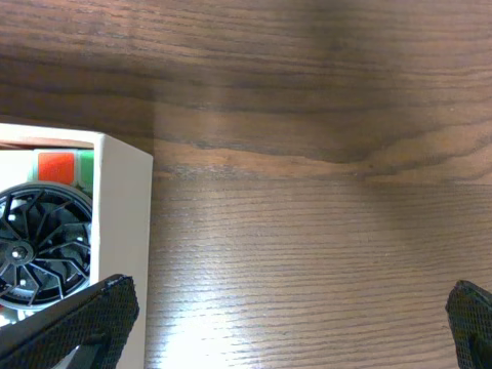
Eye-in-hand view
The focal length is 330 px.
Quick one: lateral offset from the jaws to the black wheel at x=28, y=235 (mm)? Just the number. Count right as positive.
-103
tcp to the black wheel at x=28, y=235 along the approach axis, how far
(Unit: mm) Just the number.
37
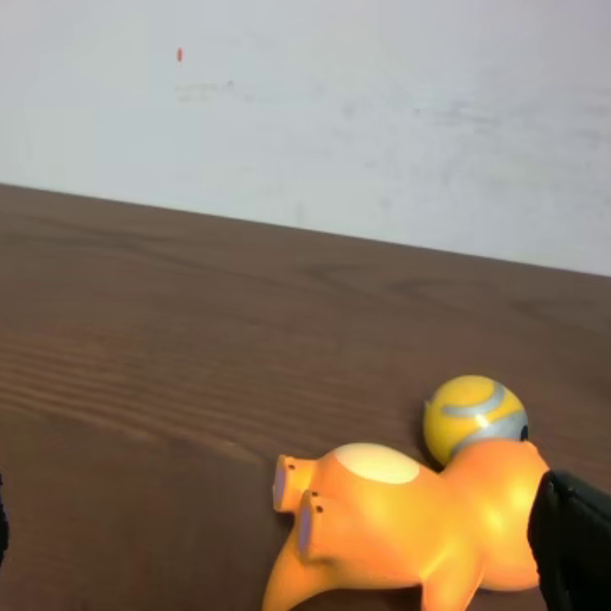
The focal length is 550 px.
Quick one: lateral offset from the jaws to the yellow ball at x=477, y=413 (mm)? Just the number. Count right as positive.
119
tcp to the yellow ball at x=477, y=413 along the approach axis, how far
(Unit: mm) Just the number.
173
